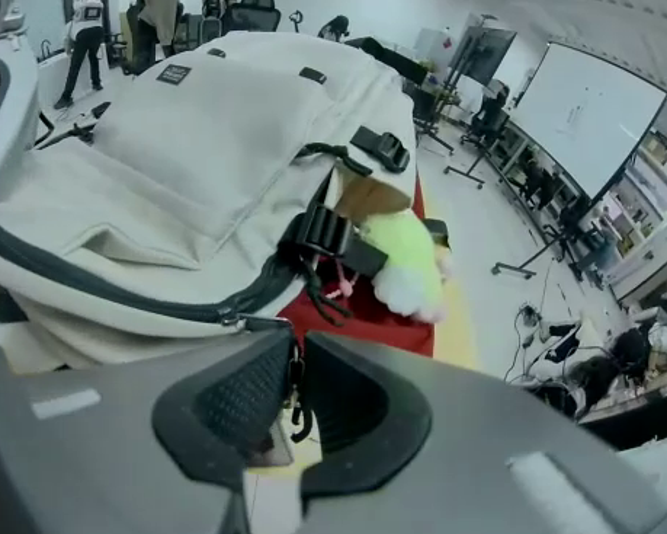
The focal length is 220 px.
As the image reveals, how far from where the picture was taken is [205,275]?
0.125 meters

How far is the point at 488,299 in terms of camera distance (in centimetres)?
147.8

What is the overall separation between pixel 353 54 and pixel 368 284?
0.885ft

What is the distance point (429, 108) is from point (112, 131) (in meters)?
3.530

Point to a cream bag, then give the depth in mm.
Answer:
[195,150], 137 mm

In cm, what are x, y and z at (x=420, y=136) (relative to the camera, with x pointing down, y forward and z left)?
(-169.1, 253.8, -122.9)

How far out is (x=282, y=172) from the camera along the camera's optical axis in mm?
148

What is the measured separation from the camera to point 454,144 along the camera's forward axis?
284.0 cm

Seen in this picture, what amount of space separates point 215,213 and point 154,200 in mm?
55

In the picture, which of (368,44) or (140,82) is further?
(368,44)

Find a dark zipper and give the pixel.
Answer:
[79, 272]

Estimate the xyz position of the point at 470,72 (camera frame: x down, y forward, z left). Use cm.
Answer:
(-213.3, 174.8, -171.3)

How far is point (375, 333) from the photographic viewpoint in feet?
0.610

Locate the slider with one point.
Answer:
(233, 319)

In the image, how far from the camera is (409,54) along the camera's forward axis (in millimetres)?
2306

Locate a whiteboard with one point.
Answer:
[593,121]

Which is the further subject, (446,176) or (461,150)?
(461,150)

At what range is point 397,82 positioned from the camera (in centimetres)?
21.2

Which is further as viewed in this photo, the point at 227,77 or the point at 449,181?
the point at 449,181

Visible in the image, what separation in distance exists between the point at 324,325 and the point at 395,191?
0.424 feet

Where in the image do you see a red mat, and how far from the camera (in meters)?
(346, 325), 0.182 meters

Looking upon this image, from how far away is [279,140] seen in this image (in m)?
0.148
